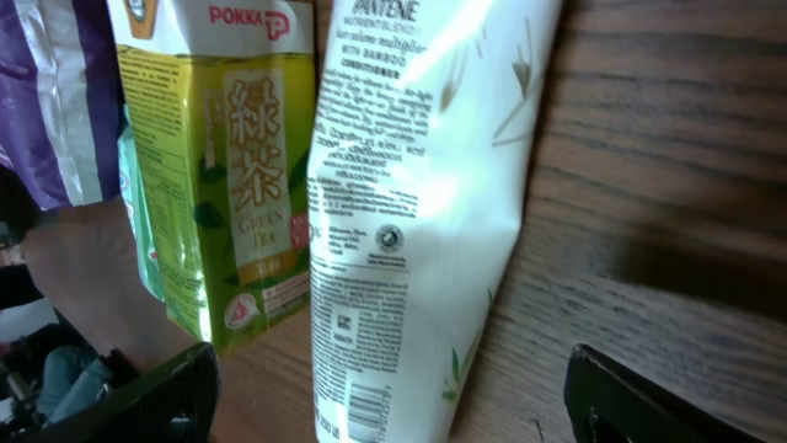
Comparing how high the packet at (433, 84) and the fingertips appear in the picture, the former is higher.
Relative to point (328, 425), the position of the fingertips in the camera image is higher.
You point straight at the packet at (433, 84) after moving 1.1 cm to the right and 6.1 cm up.
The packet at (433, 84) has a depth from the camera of 9.9 cm.
